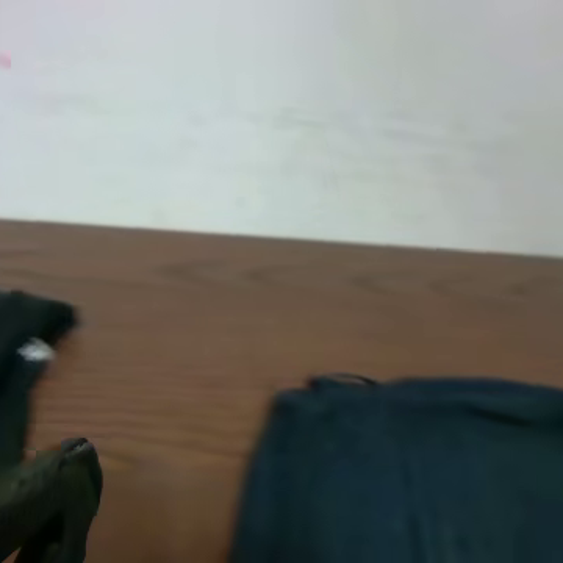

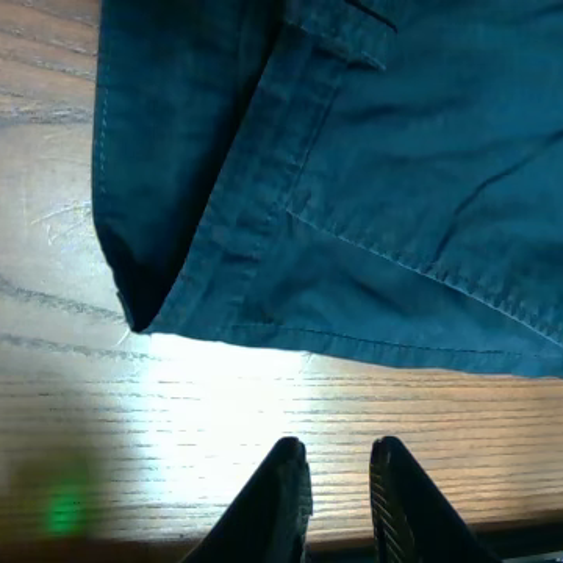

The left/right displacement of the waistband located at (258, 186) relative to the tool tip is 2.5 cm left.
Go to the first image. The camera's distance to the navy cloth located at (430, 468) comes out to 31.9 cm.
